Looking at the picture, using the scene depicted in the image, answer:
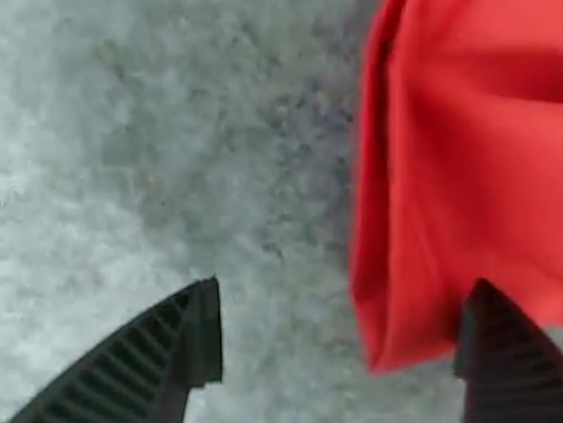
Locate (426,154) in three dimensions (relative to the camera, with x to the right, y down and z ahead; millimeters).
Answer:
(26, -10, 121)

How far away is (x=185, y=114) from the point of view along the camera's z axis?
126 millimetres

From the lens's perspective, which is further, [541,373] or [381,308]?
[381,308]

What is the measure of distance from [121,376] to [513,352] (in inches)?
2.35

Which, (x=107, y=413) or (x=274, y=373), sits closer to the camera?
(x=107, y=413)

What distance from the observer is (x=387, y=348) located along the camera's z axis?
0.421 ft

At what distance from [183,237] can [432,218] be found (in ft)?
0.16

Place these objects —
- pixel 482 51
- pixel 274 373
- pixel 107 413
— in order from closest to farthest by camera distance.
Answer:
pixel 107 413 < pixel 482 51 < pixel 274 373

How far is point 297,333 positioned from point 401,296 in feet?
0.08

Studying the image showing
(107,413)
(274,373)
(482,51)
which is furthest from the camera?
(274,373)

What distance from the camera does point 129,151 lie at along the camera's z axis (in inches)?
5.04

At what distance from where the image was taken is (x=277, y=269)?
134mm

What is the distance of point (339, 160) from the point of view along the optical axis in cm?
12.8

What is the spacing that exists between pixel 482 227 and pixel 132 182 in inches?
2.65

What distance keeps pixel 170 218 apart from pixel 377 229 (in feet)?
0.13

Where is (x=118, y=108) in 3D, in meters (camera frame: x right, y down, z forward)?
(-0.031, -0.020, 0.126)

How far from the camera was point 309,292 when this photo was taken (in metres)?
0.14

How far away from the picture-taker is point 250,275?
13.5cm

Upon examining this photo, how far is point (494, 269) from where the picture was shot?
12.9 cm

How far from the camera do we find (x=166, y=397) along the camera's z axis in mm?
104

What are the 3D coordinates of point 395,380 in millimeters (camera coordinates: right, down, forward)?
(23, 35, 140)

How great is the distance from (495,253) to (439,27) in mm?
44

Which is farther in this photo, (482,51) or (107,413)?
(482,51)
